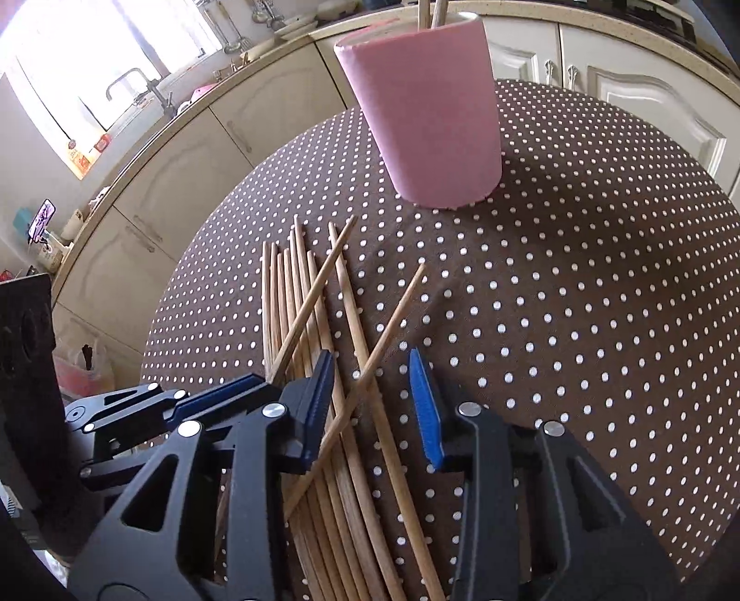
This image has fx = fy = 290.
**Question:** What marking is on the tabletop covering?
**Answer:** Small white dots

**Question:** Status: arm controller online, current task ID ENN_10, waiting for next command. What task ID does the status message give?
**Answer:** The status message gives the task ID as ENN_10.

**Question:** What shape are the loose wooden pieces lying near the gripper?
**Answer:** They are long, thin, straight sticks.

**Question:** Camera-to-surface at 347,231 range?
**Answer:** 181 mm

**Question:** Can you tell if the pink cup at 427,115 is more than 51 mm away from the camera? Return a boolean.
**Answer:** True

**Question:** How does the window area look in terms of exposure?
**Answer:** Very bright and overexposed

